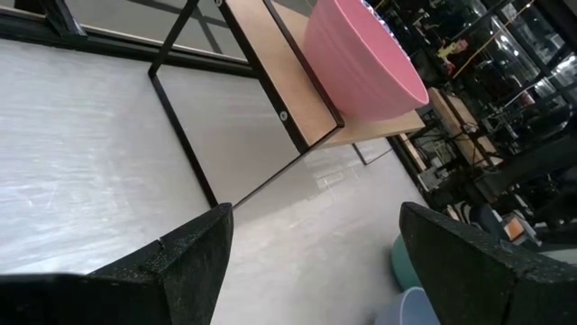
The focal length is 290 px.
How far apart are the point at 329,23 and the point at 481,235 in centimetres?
21.0

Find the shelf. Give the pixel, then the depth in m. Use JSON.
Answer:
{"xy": [306, 117], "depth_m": 0.241}

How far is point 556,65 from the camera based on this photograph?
2.90m

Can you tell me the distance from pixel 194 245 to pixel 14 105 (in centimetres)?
27.6

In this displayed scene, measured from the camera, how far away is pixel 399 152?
790 millimetres

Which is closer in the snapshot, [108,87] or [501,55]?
[108,87]

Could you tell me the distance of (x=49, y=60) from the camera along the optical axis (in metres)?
0.28

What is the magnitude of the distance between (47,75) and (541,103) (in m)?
3.85

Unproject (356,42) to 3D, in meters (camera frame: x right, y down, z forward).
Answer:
(0.050, -0.095, 0.225)

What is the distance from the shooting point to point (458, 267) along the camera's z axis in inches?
2.94

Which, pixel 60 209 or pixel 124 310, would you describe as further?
pixel 60 209

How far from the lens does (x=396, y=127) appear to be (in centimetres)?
42.3

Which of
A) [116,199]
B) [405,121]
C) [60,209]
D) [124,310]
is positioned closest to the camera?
[124,310]

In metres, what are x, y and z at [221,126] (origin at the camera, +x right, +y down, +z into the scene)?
(-0.094, -0.052, 0.391)

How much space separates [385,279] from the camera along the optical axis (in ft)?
1.53

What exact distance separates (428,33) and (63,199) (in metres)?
3.80

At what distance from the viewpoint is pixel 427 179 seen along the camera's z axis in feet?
2.60

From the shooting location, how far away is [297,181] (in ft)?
1.45
